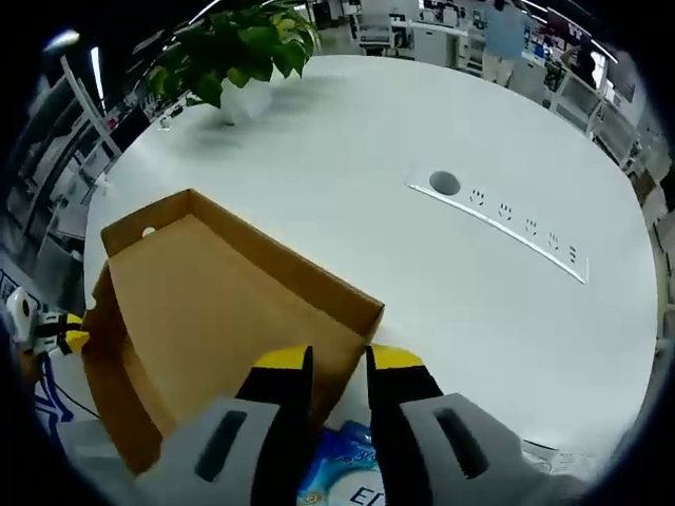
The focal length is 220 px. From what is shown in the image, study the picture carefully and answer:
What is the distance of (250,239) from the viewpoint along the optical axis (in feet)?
0.662

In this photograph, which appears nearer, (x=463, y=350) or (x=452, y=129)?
(x=463, y=350)

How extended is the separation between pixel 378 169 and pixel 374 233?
99 mm

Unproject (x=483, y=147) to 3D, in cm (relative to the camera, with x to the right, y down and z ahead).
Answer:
(23.1, -16.3, 27.2)

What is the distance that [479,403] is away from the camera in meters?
0.132

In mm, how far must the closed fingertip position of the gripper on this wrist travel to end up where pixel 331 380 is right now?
42

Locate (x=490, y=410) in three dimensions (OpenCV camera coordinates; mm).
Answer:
(139, 147, 125)

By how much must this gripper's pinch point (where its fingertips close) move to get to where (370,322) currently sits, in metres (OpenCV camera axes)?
(0.013, -0.001, 0.031)

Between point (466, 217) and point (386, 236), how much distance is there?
3.87 inches

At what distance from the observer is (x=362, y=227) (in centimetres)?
23.5

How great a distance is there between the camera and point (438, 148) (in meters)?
0.280

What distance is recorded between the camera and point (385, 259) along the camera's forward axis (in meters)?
0.213

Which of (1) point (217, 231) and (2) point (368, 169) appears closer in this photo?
(1) point (217, 231)

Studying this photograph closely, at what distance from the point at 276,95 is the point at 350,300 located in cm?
57.0

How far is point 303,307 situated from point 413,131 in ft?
1.007

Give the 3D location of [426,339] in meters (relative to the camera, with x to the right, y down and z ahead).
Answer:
(0.077, 0.079, 0.172)

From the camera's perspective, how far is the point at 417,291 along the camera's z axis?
0.635 feet

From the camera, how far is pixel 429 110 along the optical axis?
13.19 inches

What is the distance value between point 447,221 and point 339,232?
12.0 cm

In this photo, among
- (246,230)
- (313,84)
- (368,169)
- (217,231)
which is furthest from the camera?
(313,84)

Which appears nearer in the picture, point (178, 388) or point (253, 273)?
point (178, 388)

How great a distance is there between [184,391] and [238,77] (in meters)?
0.444

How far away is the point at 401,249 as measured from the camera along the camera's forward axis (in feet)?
0.709

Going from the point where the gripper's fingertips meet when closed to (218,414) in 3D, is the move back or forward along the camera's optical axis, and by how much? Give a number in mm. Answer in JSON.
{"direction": "back", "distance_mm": 81}

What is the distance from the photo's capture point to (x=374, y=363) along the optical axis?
0.088m

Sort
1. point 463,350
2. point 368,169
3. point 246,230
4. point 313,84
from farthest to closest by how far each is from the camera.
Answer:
point 313,84, point 368,169, point 246,230, point 463,350

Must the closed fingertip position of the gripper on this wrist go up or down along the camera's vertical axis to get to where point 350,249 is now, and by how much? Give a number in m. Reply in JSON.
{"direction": "up", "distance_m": 0.055}
